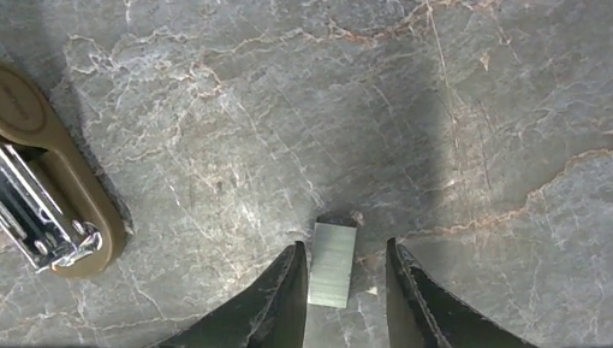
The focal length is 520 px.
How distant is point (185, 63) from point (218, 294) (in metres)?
0.072

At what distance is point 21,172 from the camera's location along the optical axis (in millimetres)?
145

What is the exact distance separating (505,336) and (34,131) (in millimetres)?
132

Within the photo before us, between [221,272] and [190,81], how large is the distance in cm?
5.9

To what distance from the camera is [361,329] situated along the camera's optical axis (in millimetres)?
163

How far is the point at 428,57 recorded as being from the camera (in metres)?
0.143

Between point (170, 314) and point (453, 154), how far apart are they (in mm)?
104

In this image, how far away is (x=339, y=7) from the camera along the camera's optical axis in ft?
0.471

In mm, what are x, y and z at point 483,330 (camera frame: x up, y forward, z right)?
(-26, 82, 29)

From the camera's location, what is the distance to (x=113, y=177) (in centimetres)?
16.4

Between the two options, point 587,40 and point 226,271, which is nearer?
point 587,40

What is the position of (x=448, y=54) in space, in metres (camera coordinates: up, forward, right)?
(0.033, 0.142, 0.040)

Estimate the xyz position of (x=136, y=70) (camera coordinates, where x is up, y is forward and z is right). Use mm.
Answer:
(30, 156, -49)

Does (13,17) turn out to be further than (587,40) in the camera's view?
Yes

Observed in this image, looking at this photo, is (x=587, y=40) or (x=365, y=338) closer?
(x=587, y=40)

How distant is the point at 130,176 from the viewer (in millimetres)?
163

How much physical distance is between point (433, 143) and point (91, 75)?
10.1cm

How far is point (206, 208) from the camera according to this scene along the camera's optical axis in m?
0.162

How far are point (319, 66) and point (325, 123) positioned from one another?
0.052ft

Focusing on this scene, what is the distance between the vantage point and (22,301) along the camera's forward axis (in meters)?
0.178

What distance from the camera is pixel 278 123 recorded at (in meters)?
0.153
